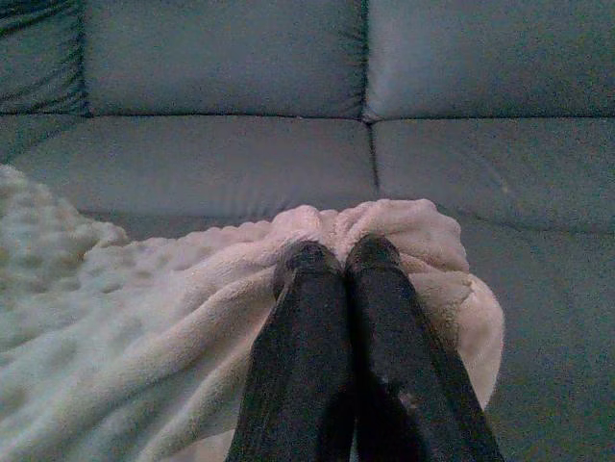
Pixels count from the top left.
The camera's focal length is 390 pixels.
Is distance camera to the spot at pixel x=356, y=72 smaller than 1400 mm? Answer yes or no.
yes
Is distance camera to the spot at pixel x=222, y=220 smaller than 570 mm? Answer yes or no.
yes
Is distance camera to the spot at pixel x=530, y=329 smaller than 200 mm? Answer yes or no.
no
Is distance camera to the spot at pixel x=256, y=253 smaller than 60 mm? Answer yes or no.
no
